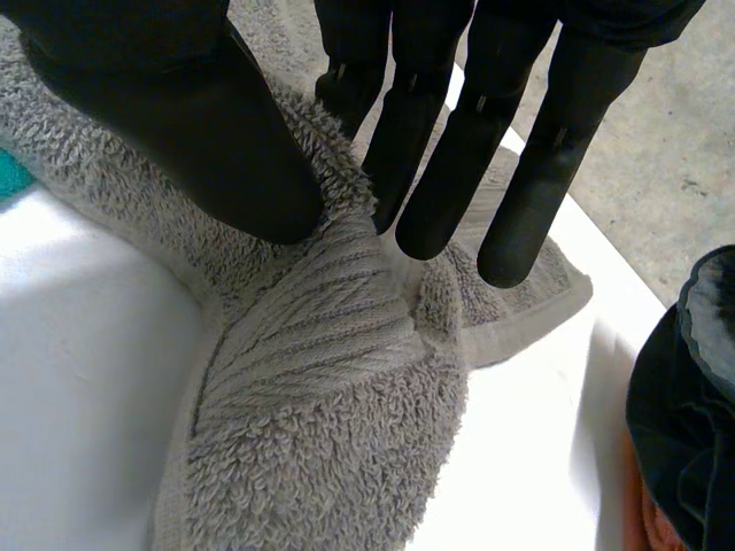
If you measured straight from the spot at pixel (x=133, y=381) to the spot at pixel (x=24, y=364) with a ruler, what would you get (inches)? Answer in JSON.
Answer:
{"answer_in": 0.9}
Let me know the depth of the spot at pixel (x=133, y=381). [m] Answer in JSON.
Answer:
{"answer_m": 0.110}
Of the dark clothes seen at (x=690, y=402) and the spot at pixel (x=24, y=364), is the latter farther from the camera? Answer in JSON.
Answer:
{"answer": false}
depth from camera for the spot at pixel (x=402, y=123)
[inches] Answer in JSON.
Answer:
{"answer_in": 5.1}
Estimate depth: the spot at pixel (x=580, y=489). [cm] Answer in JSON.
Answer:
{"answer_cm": 20.7}
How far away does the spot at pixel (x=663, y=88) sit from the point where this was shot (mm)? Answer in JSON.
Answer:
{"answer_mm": 511}
